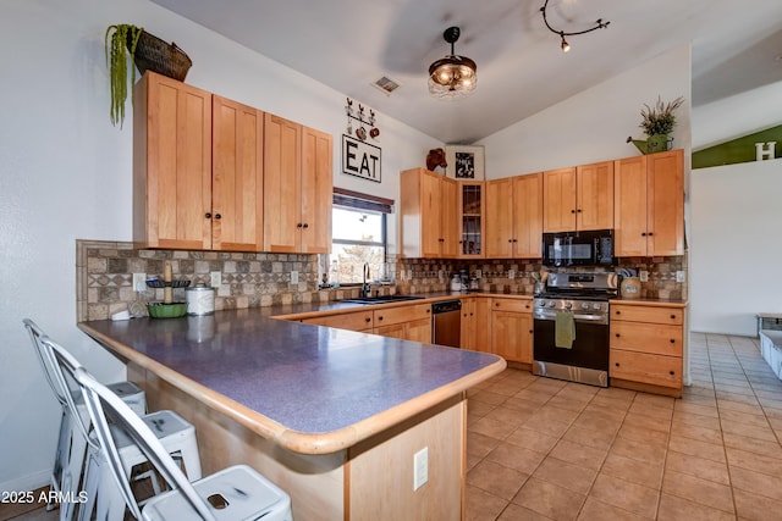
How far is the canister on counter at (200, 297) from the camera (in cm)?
233.0
